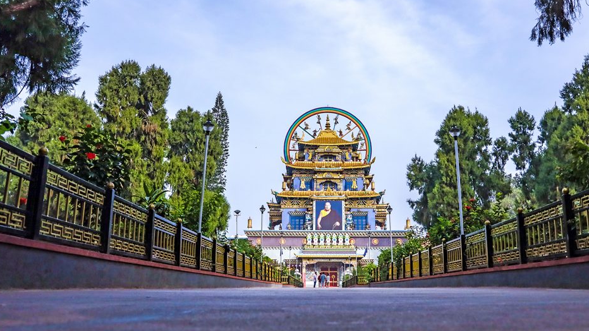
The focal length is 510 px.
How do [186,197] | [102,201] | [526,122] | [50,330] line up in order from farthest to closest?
1. [526,122]
2. [186,197]
3. [102,201]
4. [50,330]

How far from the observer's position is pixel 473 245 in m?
10.9

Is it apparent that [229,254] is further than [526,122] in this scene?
No

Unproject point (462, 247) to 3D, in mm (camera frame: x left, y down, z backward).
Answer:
(-3854, 1878, -11585)

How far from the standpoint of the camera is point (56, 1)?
8352 millimetres

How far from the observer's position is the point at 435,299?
2942 mm

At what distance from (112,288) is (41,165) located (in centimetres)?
198

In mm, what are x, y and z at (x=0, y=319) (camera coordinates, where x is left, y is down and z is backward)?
(807, 425, -1476)

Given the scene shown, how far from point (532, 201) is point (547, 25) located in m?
21.9

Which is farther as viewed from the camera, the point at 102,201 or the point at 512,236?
the point at 512,236

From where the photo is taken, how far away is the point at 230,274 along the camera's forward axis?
49.4 feet

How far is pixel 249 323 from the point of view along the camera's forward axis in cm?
141

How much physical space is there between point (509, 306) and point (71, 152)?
907 cm

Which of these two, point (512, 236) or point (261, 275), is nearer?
point (512, 236)

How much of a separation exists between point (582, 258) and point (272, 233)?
1654 inches

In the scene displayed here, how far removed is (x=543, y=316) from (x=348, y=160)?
1884 inches

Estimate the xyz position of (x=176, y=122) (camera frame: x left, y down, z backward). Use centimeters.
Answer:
(718, -262, -3183)

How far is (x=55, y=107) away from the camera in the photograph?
3036 centimetres

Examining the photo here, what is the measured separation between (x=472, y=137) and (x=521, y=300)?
30.2m

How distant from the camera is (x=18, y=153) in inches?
198

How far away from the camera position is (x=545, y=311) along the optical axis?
1762 mm

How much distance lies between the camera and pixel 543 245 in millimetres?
7261

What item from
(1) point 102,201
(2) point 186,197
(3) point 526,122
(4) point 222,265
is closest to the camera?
(1) point 102,201
